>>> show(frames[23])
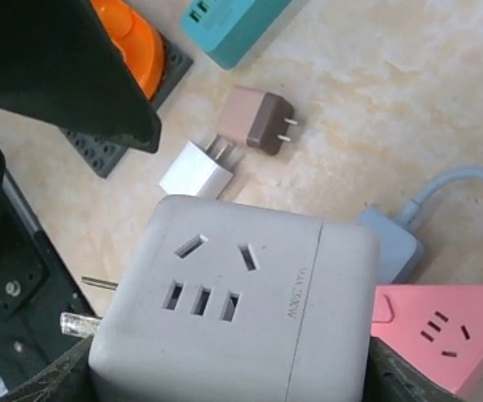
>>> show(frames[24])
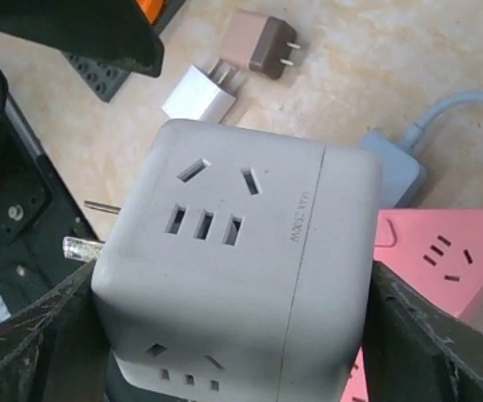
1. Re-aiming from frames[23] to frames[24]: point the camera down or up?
down
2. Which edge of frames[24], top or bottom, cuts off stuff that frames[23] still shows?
top
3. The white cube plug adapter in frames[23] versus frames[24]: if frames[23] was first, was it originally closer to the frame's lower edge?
yes
